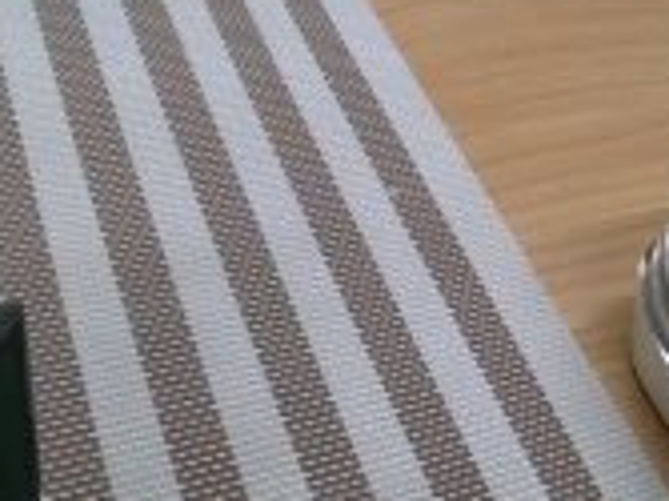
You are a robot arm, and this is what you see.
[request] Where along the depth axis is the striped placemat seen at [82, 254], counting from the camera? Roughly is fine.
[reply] Measured from the camera, the striped placemat seen at [82, 254] is 0.18 meters away.
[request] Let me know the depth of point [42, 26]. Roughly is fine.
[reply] From the lens, point [42, 26] is about 0.22 meters away.
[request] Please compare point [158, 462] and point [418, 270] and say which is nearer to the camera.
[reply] Between point [418, 270] and point [158, 462], the nearer to the camera turns out to be point [158, 462].
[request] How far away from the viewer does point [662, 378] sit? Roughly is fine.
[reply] Point [662, 378] has a depth from the camera of 0.18 meters.
